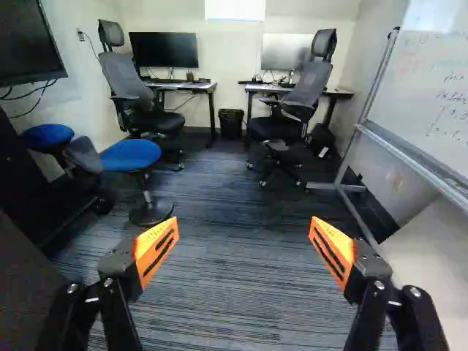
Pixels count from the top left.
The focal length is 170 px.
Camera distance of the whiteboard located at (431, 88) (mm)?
~768 mm
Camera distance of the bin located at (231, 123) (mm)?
~2528 mm
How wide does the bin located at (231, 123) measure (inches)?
~12.3 in
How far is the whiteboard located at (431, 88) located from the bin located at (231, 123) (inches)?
~81.6 in
